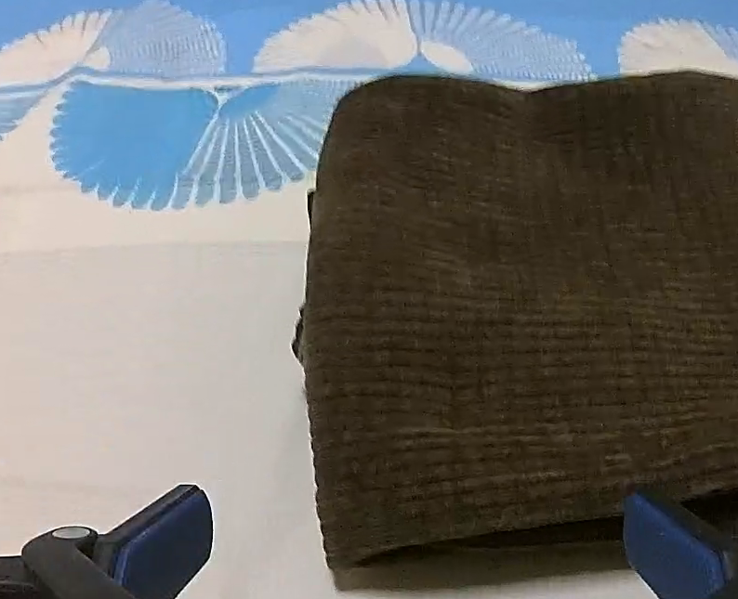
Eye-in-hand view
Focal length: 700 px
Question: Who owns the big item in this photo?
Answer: The photo can't tell us that.

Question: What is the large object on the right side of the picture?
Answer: It is a folded piece of dark brown, ribbed-looking fabric.

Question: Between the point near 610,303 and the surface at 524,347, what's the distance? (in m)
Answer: 0.045

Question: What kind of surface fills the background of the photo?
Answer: A white surface with a blue fan-like pattern

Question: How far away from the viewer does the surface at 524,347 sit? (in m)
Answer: 0.252

